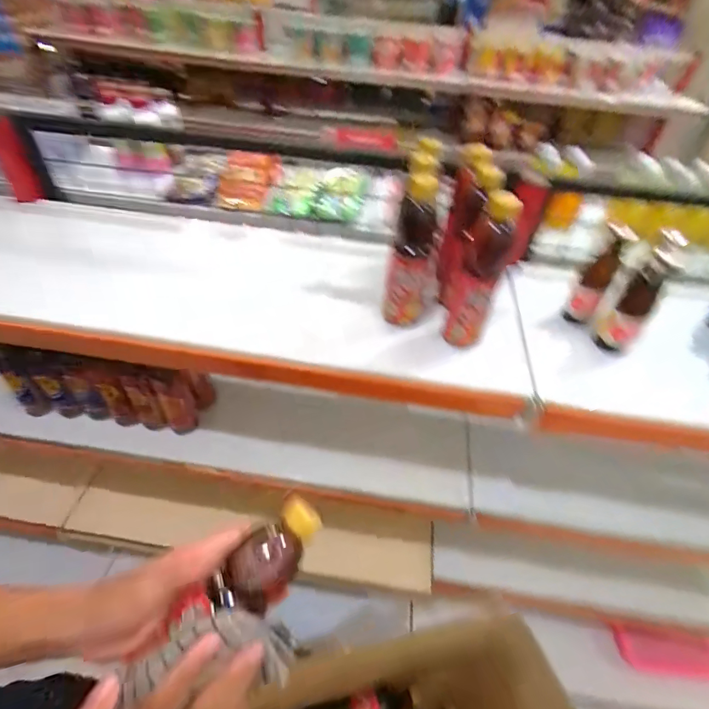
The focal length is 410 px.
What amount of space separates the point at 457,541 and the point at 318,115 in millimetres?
1977

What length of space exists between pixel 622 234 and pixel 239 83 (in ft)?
6.021

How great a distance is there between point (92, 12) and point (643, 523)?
238.3 centimetres

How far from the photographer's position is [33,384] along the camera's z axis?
2.355 feet

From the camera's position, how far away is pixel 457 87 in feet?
5.157

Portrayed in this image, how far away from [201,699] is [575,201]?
0.777 metres

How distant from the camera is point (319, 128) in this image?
85.24 inches

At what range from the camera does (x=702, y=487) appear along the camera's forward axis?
1.055m

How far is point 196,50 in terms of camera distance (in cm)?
161.7

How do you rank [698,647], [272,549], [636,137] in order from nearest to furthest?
[272,549] < [698,647] < [636,137]

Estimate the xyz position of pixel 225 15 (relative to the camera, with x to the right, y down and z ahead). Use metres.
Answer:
(-0.513, -1.348, 1.647)

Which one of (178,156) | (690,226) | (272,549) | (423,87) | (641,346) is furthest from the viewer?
(423,87)

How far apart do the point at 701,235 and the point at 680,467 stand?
675 mm

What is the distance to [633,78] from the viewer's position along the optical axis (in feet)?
5.264

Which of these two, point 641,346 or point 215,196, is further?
point 215,196

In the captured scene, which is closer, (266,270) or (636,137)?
(266,270)

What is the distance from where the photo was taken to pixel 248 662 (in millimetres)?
287

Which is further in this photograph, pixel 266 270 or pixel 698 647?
pixel 698 647

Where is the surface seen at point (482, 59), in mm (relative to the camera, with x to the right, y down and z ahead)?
(548, -1256, 1769)

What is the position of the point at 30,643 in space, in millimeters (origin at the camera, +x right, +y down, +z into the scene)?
(-235, 209, 300)

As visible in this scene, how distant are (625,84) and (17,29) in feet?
8.167

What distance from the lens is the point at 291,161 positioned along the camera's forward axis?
0.922 metres

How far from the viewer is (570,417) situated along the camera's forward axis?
484mm
